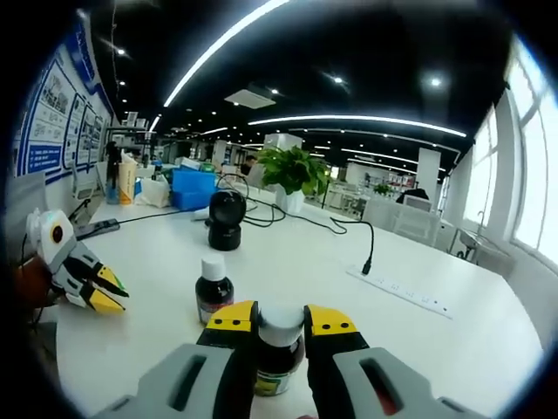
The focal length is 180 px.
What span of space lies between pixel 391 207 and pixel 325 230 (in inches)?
23.43

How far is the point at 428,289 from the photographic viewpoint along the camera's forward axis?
345 millimetres

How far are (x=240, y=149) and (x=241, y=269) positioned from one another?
212.31 inches

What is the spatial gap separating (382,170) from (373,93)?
2646 mm

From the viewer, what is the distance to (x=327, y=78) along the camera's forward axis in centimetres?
257.2

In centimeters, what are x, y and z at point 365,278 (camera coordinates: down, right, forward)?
(14.7, 18.1, 38.4)

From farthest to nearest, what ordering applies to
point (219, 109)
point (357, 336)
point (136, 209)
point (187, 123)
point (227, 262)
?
point (187, 123)
point (219, 109)
point (136, 209)
point (227, 262)
point (357, 336)

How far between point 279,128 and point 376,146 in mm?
2998

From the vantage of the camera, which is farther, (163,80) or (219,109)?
(219,109)

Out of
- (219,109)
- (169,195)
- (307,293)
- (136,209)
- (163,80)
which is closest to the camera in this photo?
(307,293)

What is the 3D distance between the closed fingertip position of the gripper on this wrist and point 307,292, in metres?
0.20

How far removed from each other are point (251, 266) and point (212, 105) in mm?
5489

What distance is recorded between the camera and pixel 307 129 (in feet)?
16.96

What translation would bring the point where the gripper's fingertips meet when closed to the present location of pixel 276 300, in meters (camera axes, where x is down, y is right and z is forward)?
(0.084, -0.029, 0.151)

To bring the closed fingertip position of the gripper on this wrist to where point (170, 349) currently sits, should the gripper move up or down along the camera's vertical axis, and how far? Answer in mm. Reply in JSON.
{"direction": "down", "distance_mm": 99}

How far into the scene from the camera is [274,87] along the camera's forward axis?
3.21 m

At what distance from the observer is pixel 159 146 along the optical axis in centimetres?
495.4

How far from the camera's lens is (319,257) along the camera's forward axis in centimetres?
47.0

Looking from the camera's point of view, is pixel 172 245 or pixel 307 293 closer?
pixel 307 293

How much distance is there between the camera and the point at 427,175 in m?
3.84

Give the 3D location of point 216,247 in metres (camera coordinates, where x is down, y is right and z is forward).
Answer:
(0.074, -0.166, 0.403)

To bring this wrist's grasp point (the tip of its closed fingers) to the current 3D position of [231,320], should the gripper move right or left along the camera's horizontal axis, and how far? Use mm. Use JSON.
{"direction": "left", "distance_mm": 39}

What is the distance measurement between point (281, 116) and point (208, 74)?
7.704 ft

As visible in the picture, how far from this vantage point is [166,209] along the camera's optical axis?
594 mm

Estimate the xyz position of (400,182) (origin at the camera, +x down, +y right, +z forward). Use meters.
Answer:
(-0.934, 3.219, 4.506)

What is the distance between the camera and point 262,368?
9.3 cm
